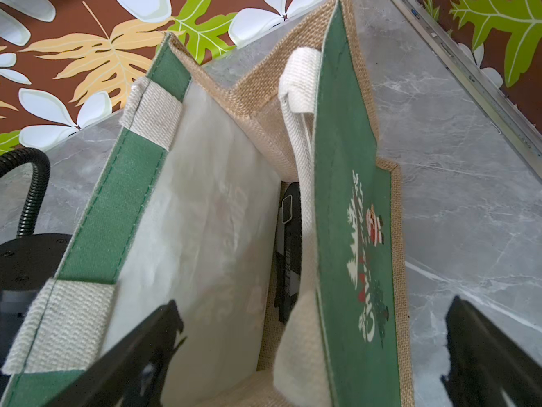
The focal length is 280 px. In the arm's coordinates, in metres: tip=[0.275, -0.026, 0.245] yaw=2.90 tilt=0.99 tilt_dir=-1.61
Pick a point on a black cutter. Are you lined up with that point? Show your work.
Black cutter: at (287, 242)
Spot straight below the gripper: (369, 324)
Gap right in the image ≈ -0.088 m
Gap up in the image ≈ 0.080 m
Image right, in the arm's axes = (cos(yaw), sin(yaw)) = (cos(2.90), sin(2.90)) = (-0.971, 0.239)
Image up, in the arm's axes = (-sin(yaw), cos(yaw)) = (-0.239, -0.971)
Move = gap right · image right + gap up · image up = -0.088 · (-0.971, 0.239) + 0.080 · (-0.239, -0.971) = (0.066, -0.099) m
Goal = tip + move = (0.275, -0.026) + (0.066, -0.099) = (0.341, -0.125) m
Distance to move = √(0.066² + (-0.099)²) = 0.119 m
Lined up (within 0.02 m)? 0.119 ≥ 0.02, so no
